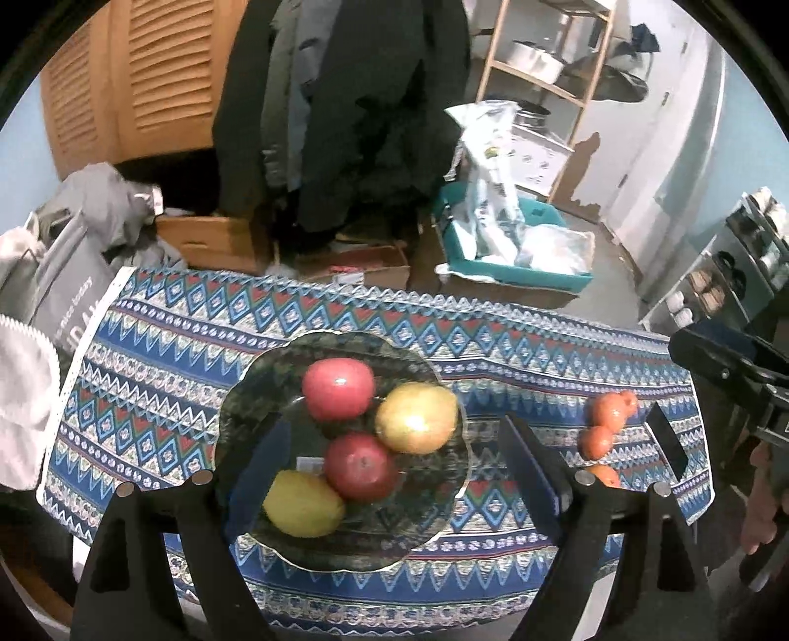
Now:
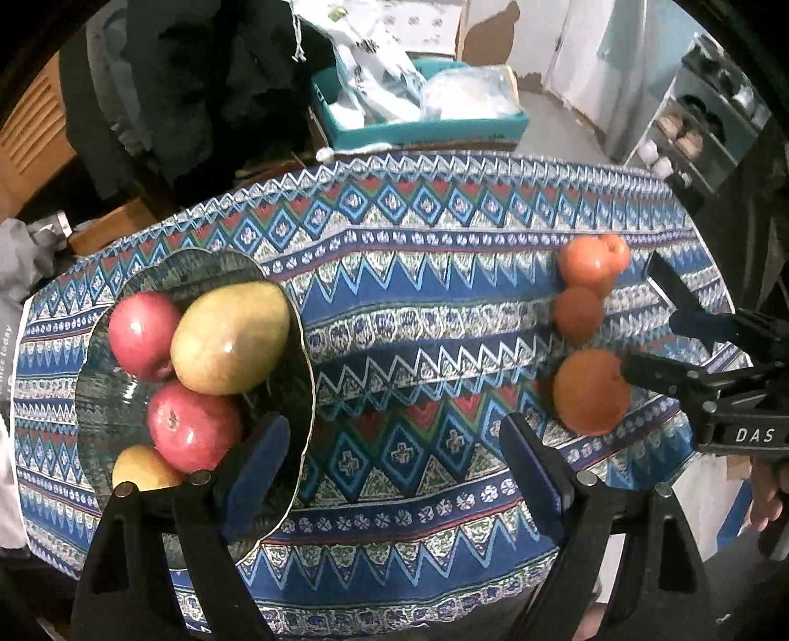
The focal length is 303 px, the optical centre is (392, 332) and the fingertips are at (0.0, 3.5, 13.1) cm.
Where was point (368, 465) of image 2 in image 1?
[473, 510]
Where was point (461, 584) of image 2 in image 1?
[509, 591]
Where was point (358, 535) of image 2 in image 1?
[454, 554]
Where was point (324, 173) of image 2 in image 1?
[464, 304]
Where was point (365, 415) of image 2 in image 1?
[477, 481]
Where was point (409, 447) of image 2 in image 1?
[499, 503]
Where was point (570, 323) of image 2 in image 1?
[590, 447]
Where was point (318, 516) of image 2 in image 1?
[429, 541]
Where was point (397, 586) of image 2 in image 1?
[472, 589]
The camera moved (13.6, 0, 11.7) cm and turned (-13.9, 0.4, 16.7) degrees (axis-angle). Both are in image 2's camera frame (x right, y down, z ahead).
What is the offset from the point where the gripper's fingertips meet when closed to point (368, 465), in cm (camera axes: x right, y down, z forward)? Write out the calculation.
Match in image 1: (473, 510)
Lens distortion: too large to triangulate
Depth ≈ 18.0 cm
Right of the camera ≈ -1.6 cm
Down from the camera ≈ 8.5 cm
Offset = (right, down, depth) - fingertips = (-1.6, 8.5, 18.0) - (0.0, 3.5, 13.1) = (-1.6, 5.0, 4.9) cm
Between the fingers? no
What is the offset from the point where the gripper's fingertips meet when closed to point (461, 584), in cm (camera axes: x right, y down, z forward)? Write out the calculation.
Match in image 1: (509, 591)
Lens distortion: too large to triangulate
Depth ≈ 14.2 cm
Right of the camera ≈ 4.5 cm
Down from the camera ≈ 16.3 cm
Offset = (right, down, depth) - fingertips = (4.5, 16.3, 14.2) - (0.0, 3.5, 13.1) = (4.5, 12.8, 1.1) cm
Between the fingers? no
